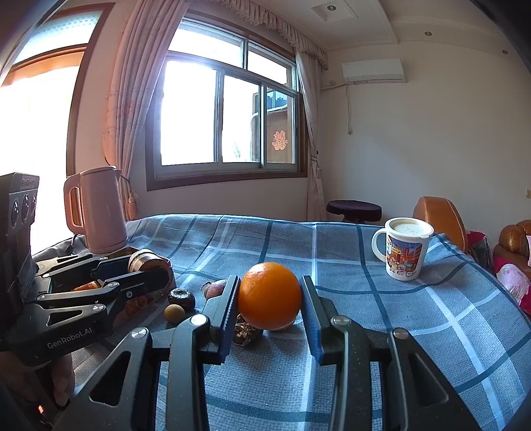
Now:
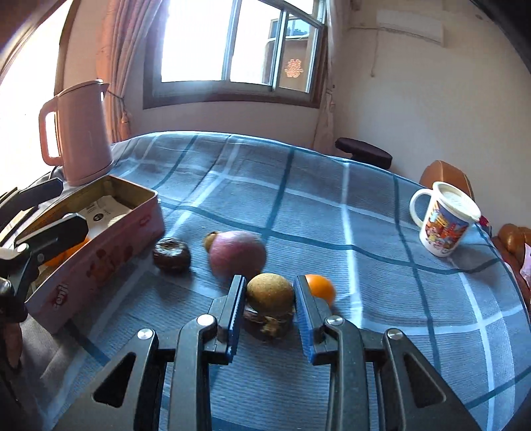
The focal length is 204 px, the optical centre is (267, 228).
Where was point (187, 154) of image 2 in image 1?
[189, 233]
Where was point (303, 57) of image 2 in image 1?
[285, 128]
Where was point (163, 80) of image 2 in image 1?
[163, 163]
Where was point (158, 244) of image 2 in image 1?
[172, 292]
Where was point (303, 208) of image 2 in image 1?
hidden
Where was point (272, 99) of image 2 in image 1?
[262, 175]
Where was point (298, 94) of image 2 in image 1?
[285, 166]
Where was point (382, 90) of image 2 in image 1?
[361, 145]
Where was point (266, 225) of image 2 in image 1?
hidden
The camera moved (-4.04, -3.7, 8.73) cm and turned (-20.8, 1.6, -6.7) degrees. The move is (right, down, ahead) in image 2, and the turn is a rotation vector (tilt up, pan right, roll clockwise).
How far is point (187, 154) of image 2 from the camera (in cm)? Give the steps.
Match in image 1: (189, 233)
Lens distortion: too large to triangulate
Estimated depth ≈ 36.1 cm
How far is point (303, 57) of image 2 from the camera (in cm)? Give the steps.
Match in image 1: (285, 128)
Lens distortion: too large to triangulate
Estimated depth ≈ 155.5 cm
